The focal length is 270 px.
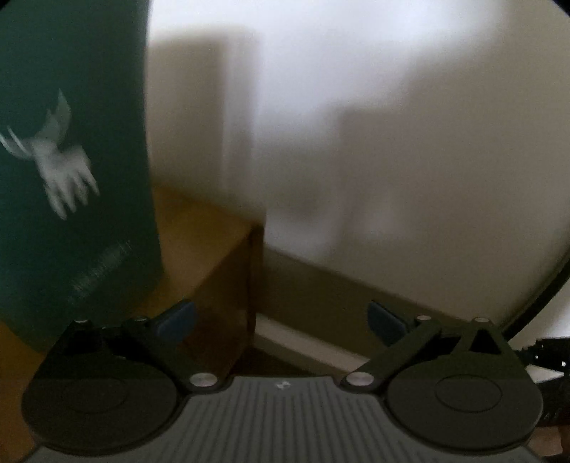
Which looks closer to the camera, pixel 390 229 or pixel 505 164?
pixel 505 164

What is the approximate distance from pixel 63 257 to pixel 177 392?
0.533ft

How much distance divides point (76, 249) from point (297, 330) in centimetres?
56.9

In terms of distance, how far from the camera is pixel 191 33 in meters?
0.32

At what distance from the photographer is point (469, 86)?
8.91 inches

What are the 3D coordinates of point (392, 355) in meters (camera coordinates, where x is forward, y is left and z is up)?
(0.071, -0.032, -0.036)

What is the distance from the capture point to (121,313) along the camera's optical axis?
0.740 ft

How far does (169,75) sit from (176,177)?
8.46 inches

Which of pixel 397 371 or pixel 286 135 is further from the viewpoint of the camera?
pixel 286 135

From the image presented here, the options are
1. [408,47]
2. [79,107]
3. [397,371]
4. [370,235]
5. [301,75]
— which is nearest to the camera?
[397,371]

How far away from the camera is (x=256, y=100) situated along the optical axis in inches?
13.99

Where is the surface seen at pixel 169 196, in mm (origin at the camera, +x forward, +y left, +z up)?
(380, 181, 64)

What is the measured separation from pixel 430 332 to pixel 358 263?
0.37m

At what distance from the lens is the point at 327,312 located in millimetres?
558

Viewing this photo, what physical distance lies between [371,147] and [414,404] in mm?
333

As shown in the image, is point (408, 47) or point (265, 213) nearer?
point (408, 47)

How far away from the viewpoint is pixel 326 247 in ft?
1.51

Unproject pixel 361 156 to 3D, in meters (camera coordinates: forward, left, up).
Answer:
(0.343, -0.100, 0.110)

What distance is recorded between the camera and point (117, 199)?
0.586 ft

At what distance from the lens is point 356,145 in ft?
1.11

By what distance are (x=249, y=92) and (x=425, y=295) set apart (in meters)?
0.45

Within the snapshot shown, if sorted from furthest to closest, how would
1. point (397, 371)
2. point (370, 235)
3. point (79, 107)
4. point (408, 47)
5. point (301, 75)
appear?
point (370, 235) → point (301, 75) → point (408, 47) → point (79, 107) → point (397, 371)

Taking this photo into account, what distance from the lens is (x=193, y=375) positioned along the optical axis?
6.1 centimetres
